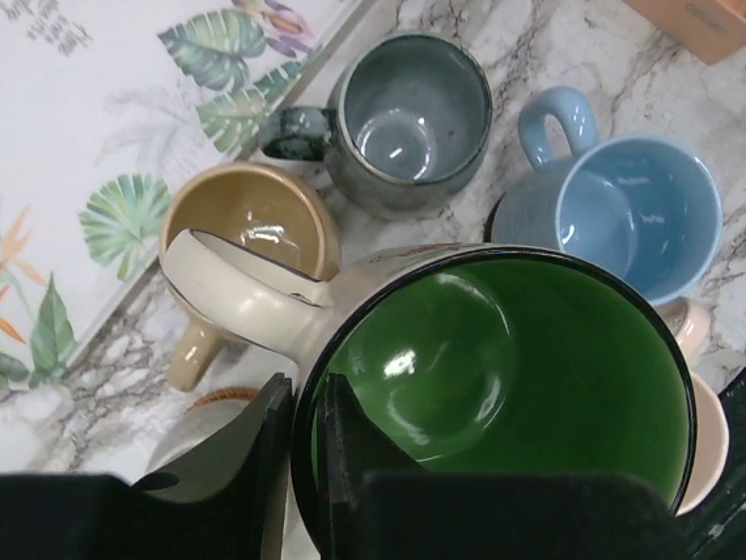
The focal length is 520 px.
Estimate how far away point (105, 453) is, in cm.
35.9
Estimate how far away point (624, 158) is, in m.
0.293
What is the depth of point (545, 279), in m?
0.157
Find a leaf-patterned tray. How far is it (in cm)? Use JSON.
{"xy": [67, 114], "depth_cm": 34.4}
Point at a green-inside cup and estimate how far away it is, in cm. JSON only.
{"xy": [517, 363], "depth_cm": 19.8}
